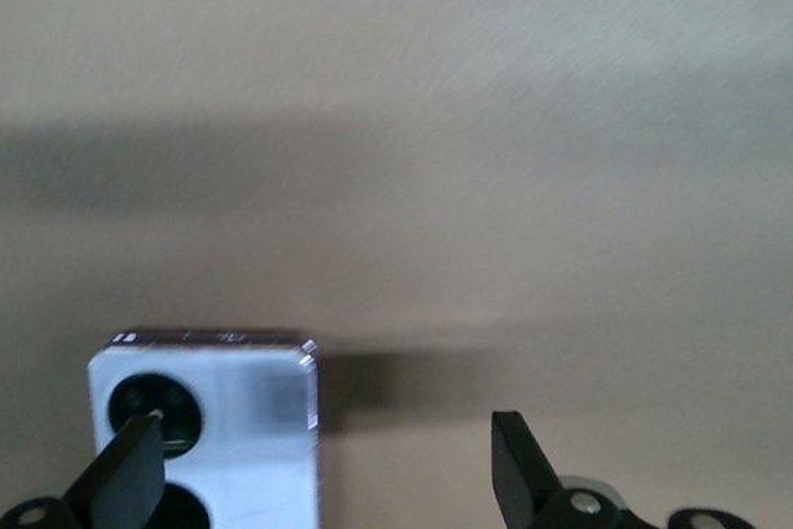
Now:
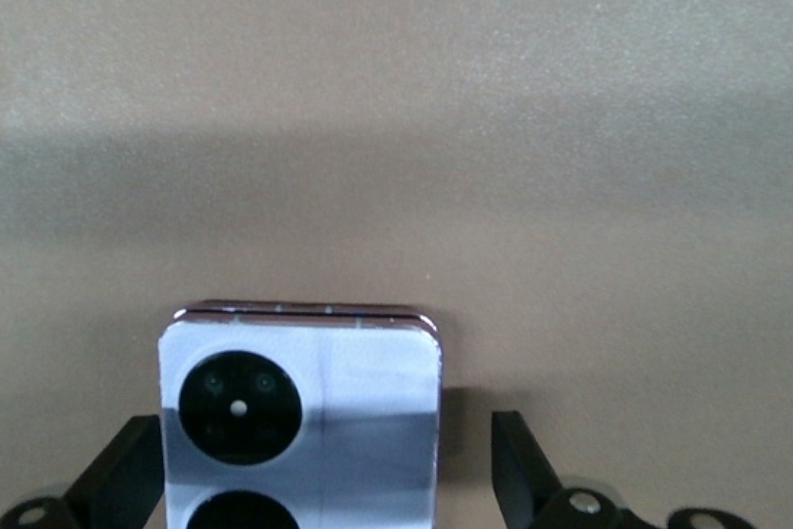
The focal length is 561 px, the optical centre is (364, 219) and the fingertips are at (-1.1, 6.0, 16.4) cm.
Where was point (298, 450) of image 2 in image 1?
[203, 446]
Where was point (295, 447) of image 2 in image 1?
[201, 444]
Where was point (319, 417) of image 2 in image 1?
[218, 421]
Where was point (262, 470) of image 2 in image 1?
[177, 462]
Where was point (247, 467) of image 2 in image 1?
[165, 461]
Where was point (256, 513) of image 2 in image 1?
[173, 497]
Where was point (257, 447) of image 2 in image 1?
[172, 445]
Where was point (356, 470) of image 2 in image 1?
[250, 461]
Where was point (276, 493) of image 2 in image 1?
[190, 481]
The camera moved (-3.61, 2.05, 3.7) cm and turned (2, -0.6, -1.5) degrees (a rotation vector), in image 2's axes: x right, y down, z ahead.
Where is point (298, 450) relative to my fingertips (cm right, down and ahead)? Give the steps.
Match in image 1: (203, 446)
Lens distortion: small
Without the rotation = (203, 446) rotated by (-2, 0.6, 1.5) degrees = (201, 464)
Shift in x = 201 − 298 = -97 px
Pixels from centre = 201 − 364 = -163 px
Depth = (focal length × move right − pixels from centre × move ahead) ÷ shift = (561 × (-3.61) − (-163) × 3.7) ÷ (-97) = (-2025.21 − (-603.1)) ÷ (-97) = -1422.11 ÷ (-97) = 14.7 cm
Right of the camera = (x − centre x) × depth ÷ focal length = (298 − 364) × 14.7 ÷ 561 = -1.7 cm
Down from the camera = (y − centre y) × depth ÷ focal length = (450 − 219) × 14.7 ÷ 561 = 6.1 cm
From the fingertips = (right, down, depth) − fingertips = (-1.7, 6.1, 14.7) − (-1.1, 6.0, 16.4) = (-0.6, 0.1, -1.7) cm
Is that point where the fingertips would close? yes
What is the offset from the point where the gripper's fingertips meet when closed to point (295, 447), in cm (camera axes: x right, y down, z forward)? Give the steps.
Match in image 1: (201, 444)
Lens distortion: small
Without the rotation = (201, 444) rotated by (-2, 0.6, 1.5) degrees = (199, 462)
Shift in x = 199 − 295 = -96 px
Pixels from centre = 199 − 364 = -165 px
Depth = (focal length × move right − pixels from centre × move ahead) ÷ shift = (561 × (-3.61) − (-165) × 3.7) ÷ (-96) = (-2025.21 − (-610.5)) ÷ (-96) = -1414.71 ÷ (-96) = 14.7 cm
Right of the camera = (x − centre x) × depth ÷ focal length = (295 − 364) × 14.7 ÷ 561 = -1.8 cm
Down from the camera = (y − centre y) × depth ÷ focal length = (447 − 219) × 14.7 ÷ 561 = 6.0 cm
From the fingertips = (right, down, depth) − fingertips = (-1.8, 6.0, 14.7) − (-1.1, 6.0, 16.4) = (-0.7, 0.0, -1.7) cm
Is that point where the fingertips would close? yes
